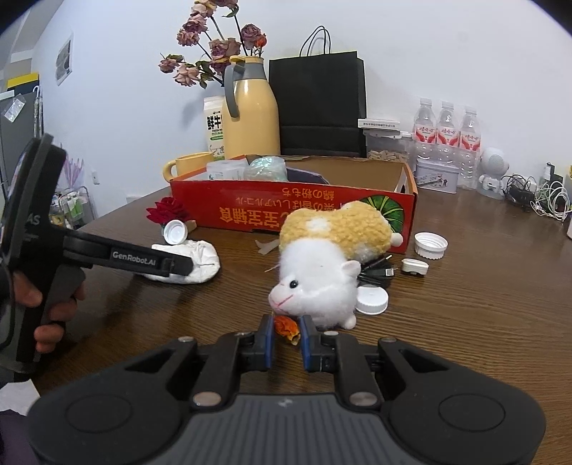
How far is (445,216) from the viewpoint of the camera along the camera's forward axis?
39.1 centimetres

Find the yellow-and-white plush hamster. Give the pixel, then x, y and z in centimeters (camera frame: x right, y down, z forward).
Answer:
(322,275), at (2.3, 1.2, 17.6)

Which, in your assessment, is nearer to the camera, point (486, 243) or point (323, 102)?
point (486, 243)

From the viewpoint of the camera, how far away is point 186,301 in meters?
0.223

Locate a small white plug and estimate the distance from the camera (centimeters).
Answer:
(415, 266), 23.3 centimeters

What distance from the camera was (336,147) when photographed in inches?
24.04

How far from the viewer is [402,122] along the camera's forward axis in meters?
0.607

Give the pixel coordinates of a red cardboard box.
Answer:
[286,211]

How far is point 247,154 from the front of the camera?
57.4 cm

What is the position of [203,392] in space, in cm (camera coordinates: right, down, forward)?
(-2.1, 3.3, 5.8)

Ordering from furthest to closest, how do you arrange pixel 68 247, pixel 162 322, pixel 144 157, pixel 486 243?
pixel 144 157
pixel 486 243
pixel 162 322
pixel 68 247

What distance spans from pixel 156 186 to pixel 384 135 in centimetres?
102.0

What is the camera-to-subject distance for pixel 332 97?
0.558 m

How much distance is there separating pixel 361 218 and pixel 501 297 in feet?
0.556

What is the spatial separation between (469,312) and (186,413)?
0.755 feet

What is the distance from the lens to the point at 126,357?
0.537 ft

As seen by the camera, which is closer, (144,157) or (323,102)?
(323,102)

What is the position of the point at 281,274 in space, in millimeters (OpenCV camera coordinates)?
(-4, 12, 197)

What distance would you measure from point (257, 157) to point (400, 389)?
525mm

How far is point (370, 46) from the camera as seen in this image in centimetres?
52.8
